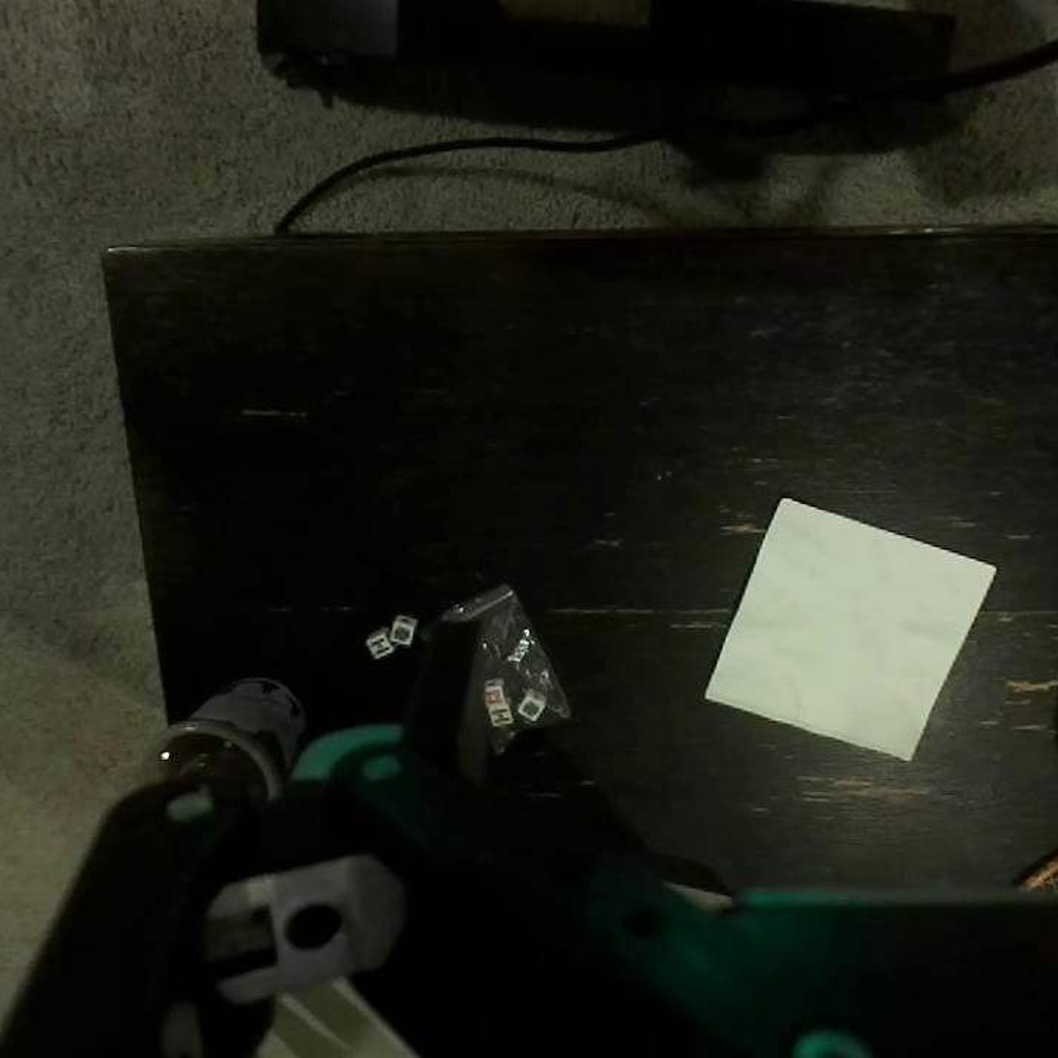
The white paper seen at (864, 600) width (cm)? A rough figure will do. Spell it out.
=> Sixteen centimetres
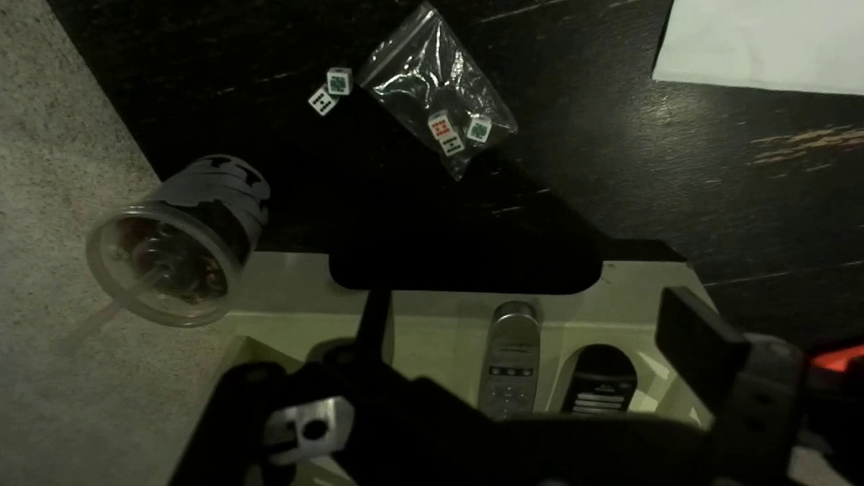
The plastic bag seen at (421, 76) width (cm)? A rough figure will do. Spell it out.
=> Seven centimetres
